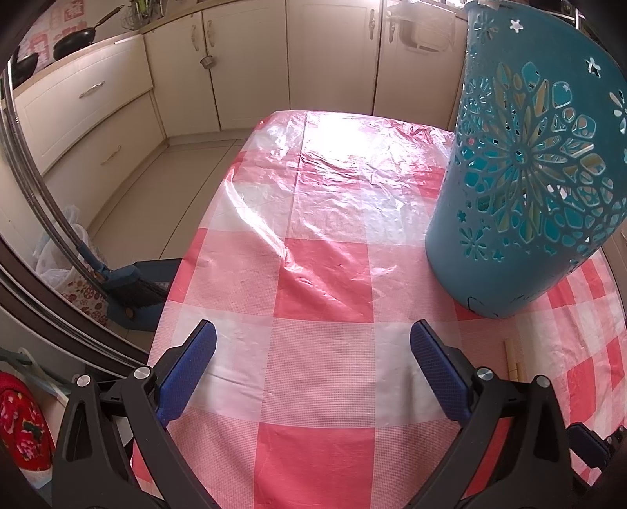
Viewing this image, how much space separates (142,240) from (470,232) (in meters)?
0.941

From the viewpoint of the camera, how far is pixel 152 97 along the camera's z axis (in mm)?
841

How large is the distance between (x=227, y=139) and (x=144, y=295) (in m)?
0.982

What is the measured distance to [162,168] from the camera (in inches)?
39.44

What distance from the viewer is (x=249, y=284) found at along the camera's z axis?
0.137 meters

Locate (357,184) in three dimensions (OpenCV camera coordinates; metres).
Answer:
(0.038, -0.059, 0.195)

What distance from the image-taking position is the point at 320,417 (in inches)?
3.70

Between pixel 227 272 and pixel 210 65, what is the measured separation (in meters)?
1.113

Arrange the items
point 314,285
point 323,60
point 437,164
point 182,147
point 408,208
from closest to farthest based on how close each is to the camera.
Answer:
point 314,285 → point 408,208 → point 437,164 → point 323,60 → point 182,147

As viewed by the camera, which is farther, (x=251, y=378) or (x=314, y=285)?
(x=314, y=285)

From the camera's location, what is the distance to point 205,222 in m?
0.162

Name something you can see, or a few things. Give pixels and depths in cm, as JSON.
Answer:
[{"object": "checked tablecloth", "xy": [321, 274], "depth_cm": 14.3}]

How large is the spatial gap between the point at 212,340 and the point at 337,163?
183 millimetres

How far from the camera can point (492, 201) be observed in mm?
84

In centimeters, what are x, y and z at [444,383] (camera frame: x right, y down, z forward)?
(5.1, 5.0, 7.3)

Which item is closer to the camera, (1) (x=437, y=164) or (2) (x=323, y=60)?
(1) (x=437, y=164)

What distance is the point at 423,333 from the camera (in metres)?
0.096

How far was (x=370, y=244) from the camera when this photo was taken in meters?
0.158
